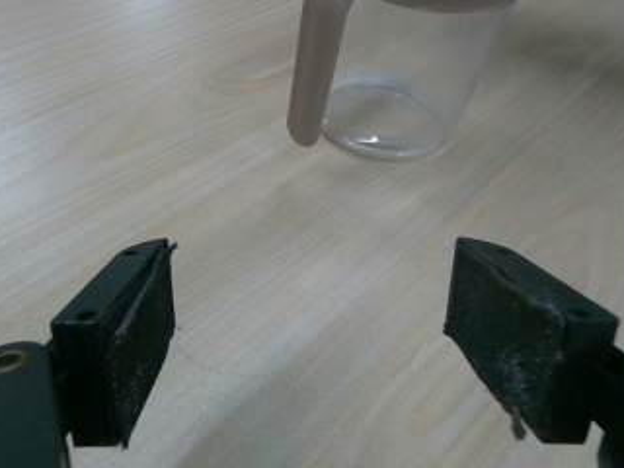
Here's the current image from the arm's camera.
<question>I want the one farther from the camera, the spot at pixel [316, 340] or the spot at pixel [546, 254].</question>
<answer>The spot at pixel [546, 254].</answer>
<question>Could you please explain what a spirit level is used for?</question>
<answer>A spirit level is used to check whether a surface is perfectly horizontal or vertical.</answer>
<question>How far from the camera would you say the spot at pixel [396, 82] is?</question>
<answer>0.183 m.</answer>
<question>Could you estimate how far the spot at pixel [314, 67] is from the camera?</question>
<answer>0.159 m.</answer>
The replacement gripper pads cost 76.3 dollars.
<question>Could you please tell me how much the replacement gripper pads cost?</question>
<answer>The replacement gripper pads cost 76.3 dollars.</answer>
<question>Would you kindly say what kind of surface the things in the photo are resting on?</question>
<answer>A light wood-grain surface</answer>
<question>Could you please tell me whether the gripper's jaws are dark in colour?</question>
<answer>Yes, they are.</answer>
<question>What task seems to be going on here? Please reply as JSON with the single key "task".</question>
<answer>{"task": "reaching towards a clear container with a handle, perhaps to grasp it"}</answer>
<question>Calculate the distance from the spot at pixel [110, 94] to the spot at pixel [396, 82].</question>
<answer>0.155 m.</answer>
